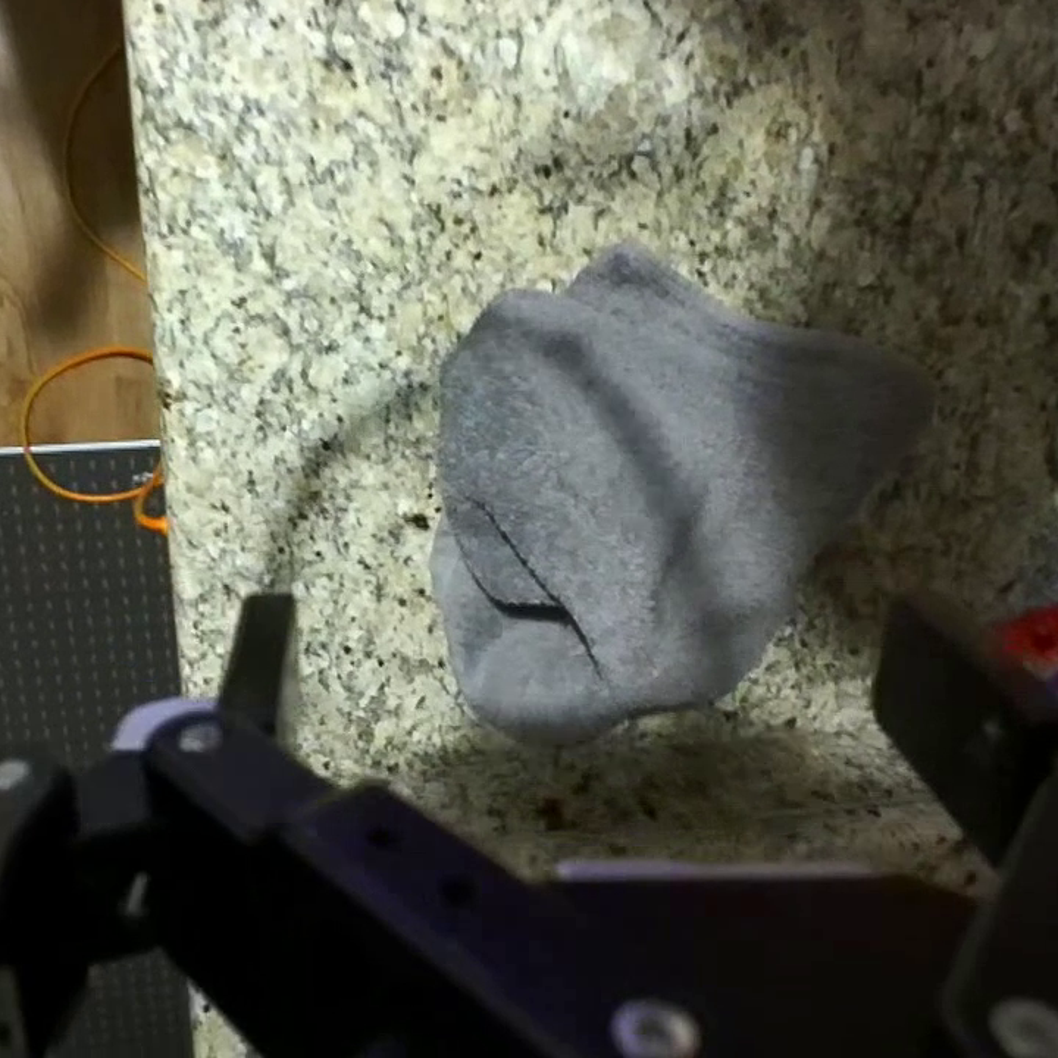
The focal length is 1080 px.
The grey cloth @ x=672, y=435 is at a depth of 18.2 inches.
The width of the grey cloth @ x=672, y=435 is 7.8 inches.
